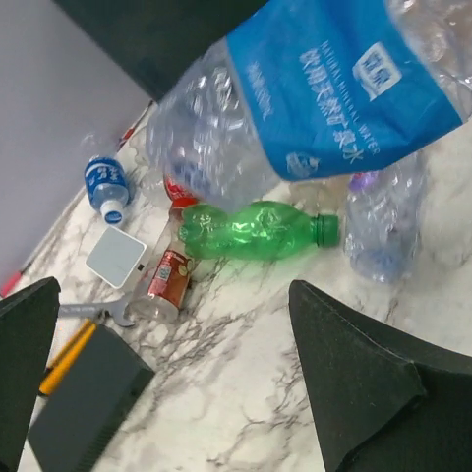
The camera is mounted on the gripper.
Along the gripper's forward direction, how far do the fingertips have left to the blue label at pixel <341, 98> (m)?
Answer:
0.048 m
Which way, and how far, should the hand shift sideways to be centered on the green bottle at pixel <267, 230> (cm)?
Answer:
right: 8.0 cm
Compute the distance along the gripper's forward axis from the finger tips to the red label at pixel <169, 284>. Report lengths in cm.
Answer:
14.5 cm
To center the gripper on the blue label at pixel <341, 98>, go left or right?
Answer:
right
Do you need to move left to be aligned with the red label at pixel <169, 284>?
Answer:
yes
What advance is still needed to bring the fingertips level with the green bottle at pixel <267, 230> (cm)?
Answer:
16.2 cm
